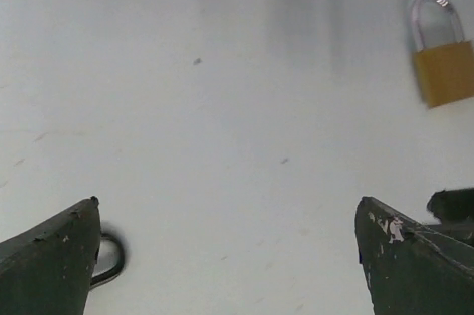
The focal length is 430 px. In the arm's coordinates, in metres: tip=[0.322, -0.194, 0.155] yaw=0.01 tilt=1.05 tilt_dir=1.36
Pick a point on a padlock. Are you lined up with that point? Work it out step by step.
Padlock: pixel (452, 80)
Going straight down, the gripper lands at: (153, 215)
Offset right in the picture ≈ 0.253 m
Offset up in the picture ≈ 0.114 m
Picture right, in the arm's axes = (cos(yaw), sin(yaw)) = (cos(0.01), sin(0.01)) = (1.000, 0.010)
Picture up, in the arm's axes = (-sin(yaw), cos(yaw)) = (-0.010, 1.000)
Move = offset right × picture right + offset up × picture up = 0.253 × (1.000, 0.010) + 0.114 × (-0.010, 1.000) = (0.252, 0.117) m
Target = tip + move = (0.322, -0.194) + (0.252, 0.117) = (0.574, -0.077) m
Length of the move = √(0.252² + 0.117²) = 0.278 m
Lined up (within 0.02 m)? 0.278 ≥ 0.02, so no
